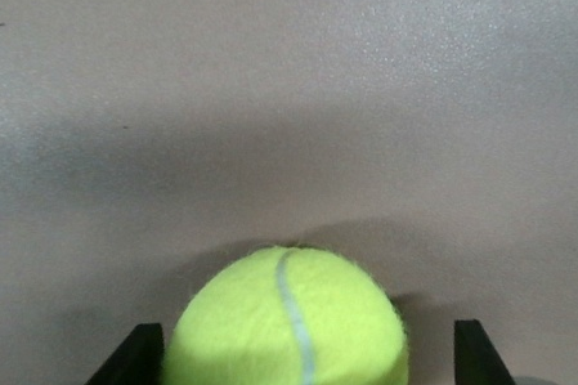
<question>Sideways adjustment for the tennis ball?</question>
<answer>0.003 m to the left.</answer>
